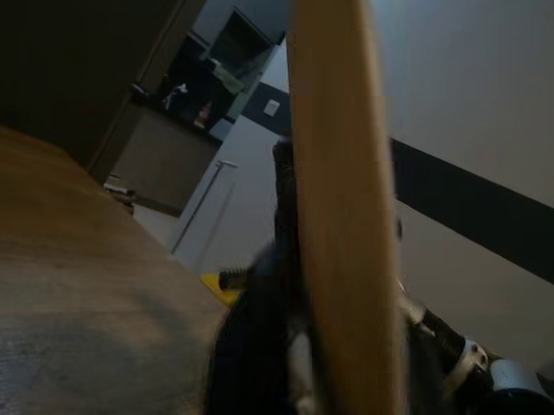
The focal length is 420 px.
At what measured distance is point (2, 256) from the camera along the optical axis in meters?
0.374

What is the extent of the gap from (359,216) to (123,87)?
955 mm

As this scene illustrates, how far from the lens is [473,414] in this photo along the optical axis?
31.0cm

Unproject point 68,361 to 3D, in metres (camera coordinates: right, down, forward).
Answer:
(-0.145, 0.107, 0.289)

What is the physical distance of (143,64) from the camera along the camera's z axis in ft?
3.076

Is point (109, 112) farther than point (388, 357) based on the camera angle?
Yes

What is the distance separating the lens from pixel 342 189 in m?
0.087

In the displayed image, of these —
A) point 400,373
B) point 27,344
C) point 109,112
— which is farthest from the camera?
point 109,112

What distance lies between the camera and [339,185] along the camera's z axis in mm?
88

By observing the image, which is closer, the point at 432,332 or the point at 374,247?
the point at 374,247

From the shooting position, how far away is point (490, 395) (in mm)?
306

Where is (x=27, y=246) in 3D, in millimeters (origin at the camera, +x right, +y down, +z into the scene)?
(-249, 39, 416)

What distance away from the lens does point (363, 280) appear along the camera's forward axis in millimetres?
80

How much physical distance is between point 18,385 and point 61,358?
0.043 meters

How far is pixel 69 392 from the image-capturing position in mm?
263

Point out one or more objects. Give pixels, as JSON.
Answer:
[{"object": "plate", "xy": [337, 220]}]

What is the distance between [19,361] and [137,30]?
2.651ft

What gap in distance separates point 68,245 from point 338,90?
1.524 feet
